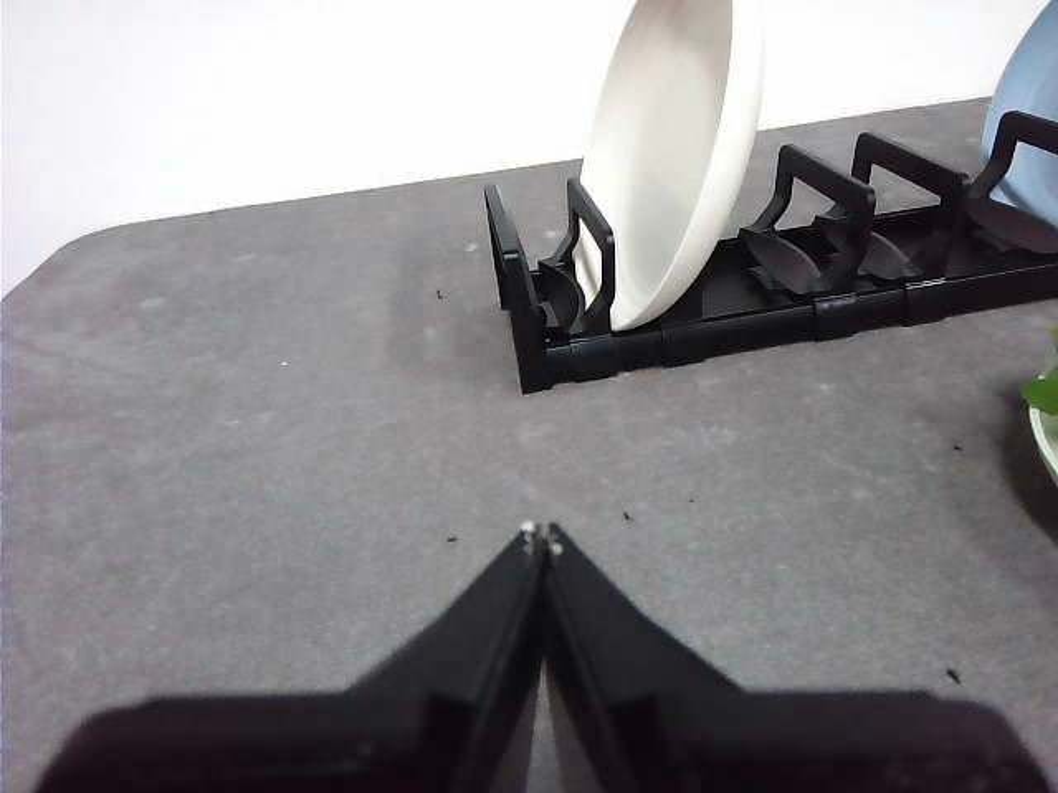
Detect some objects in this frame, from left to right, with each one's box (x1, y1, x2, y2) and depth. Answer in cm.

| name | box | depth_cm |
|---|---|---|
| black dish rack | [484, 111, 1058, 393] | 40.2 |
| white plate | [575, 0, 762, 330] | 42.0 |

